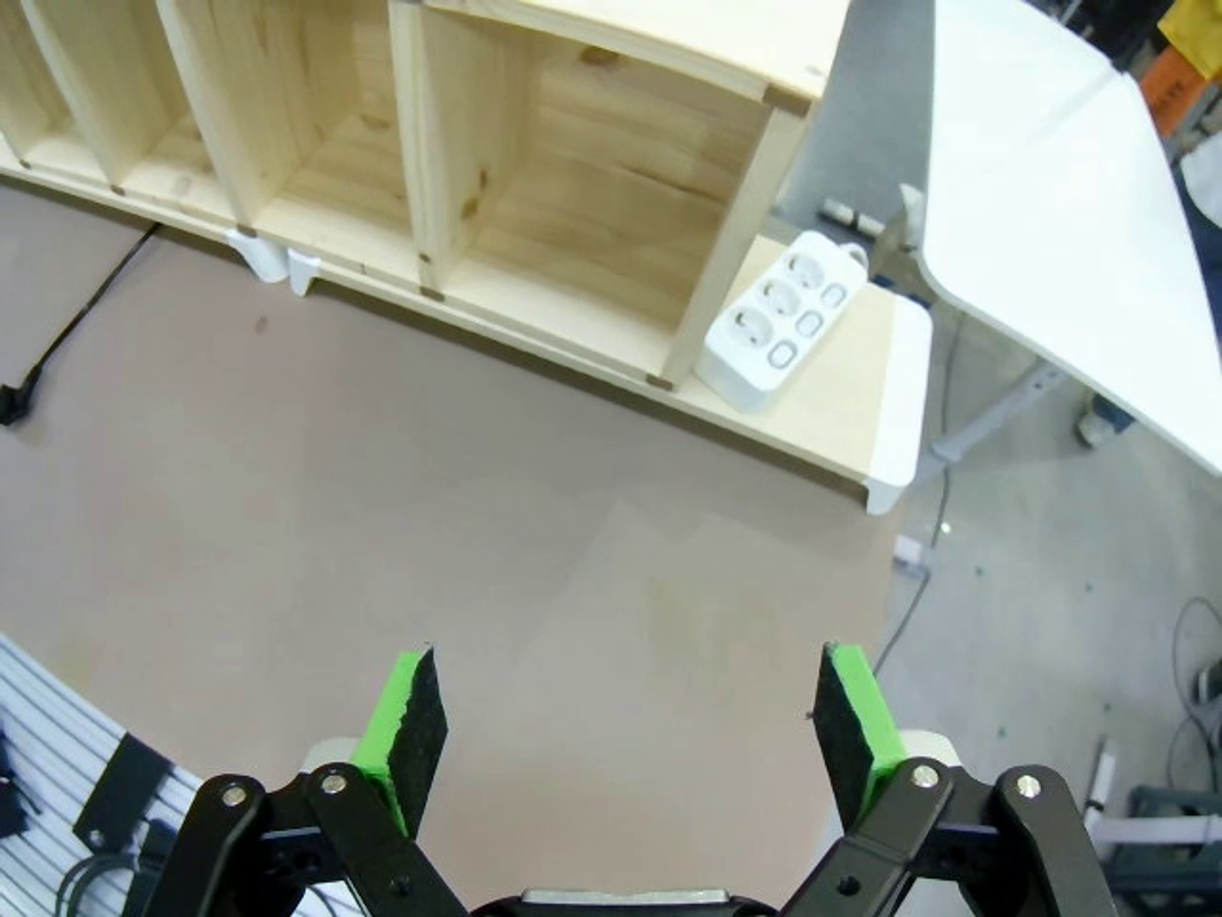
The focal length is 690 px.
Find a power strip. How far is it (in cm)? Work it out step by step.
Location: (781, 316)
Edges: (749, 287), (817, 344)
Size in the image = √((817 − 749)² + (344 − 287)²) = 89 px
Real size ≈ 7.2 cm
Depth = focal length × real size / size in the image = 690 × 7.2 / 89 = 55.8 cm
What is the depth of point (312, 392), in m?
0.538
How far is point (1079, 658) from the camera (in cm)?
155.3
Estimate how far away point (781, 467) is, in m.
0.580
